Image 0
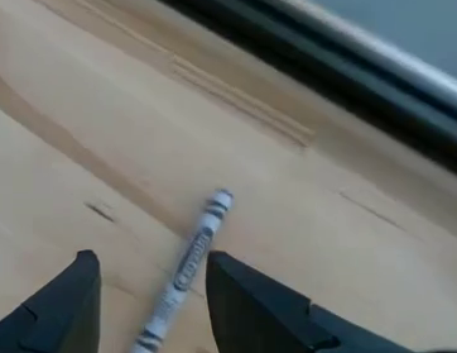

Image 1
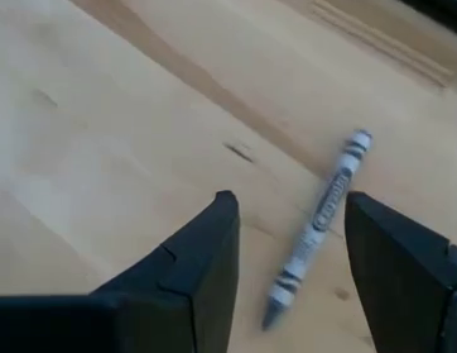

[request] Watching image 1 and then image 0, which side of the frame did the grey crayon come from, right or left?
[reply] Right
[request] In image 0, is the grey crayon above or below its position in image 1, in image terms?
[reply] Below
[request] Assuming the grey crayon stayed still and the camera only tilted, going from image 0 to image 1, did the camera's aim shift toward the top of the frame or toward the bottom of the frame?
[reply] Toward the bottom of the frame
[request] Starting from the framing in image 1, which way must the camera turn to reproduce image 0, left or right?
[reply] Right
